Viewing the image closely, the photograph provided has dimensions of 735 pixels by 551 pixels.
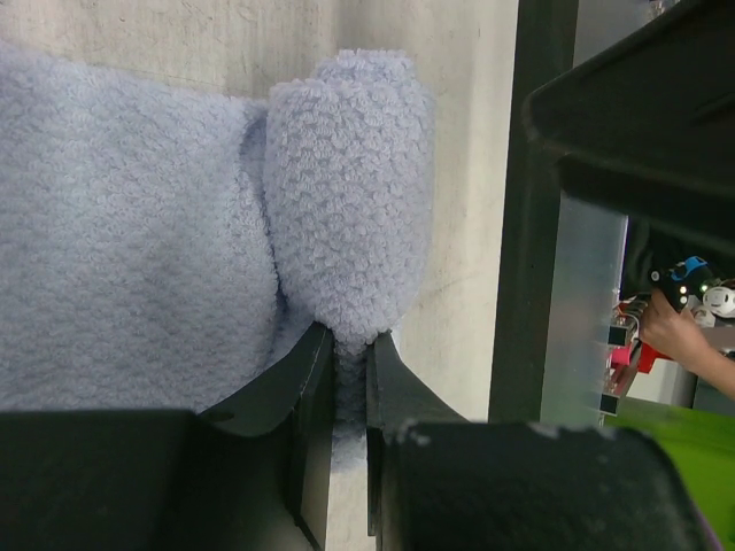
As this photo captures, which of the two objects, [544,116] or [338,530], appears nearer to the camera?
[544,116]

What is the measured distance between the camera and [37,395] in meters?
0.10

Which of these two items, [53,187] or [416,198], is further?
[416,198]

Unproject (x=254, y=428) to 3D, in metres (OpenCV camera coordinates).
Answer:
(-0.016, 0.021, 0.064)

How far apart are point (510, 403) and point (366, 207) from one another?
30.7 centimetres

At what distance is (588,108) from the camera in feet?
0.36

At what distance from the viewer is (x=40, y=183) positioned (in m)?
0.10

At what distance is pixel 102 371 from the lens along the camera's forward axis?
0.12 meters

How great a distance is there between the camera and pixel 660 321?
851 millimetres

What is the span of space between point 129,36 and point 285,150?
46 mm

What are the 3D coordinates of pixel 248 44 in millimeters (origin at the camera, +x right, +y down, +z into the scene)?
(-36, -72, 137)

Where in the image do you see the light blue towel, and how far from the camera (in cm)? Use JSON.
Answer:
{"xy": [126, 217], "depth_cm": 11.5}

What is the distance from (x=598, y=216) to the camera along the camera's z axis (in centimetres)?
57.0

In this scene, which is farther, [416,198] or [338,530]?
[338,530]

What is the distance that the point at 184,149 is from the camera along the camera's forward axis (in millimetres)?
125

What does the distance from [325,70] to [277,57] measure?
0.02 m

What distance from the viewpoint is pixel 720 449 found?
900 millimetres

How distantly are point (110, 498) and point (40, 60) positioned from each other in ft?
0.35
